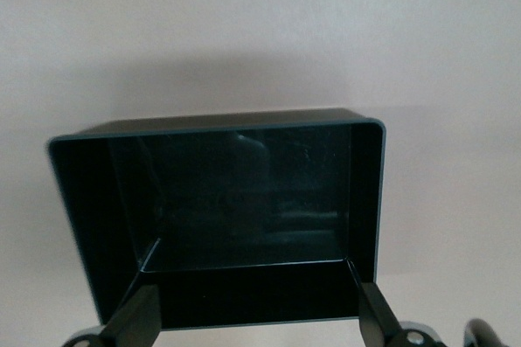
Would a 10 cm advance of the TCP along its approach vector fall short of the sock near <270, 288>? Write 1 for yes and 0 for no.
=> no sock visible
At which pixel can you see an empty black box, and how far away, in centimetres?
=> <367, 199>, 36.9 cm
